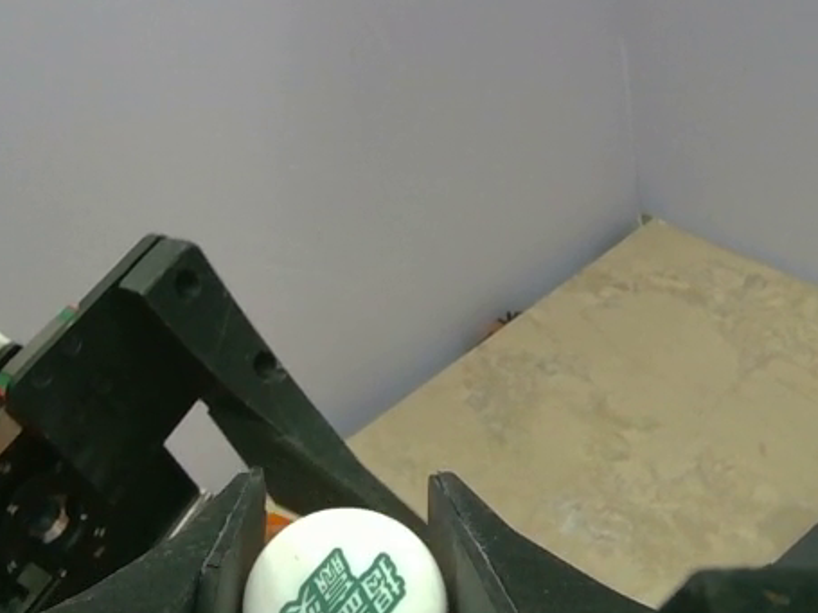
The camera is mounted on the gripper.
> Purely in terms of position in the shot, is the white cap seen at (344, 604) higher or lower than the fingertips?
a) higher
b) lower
b) lower
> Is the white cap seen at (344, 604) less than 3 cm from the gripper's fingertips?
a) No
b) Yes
a) No
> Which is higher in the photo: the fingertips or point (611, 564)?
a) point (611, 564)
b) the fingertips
b) the fingertips
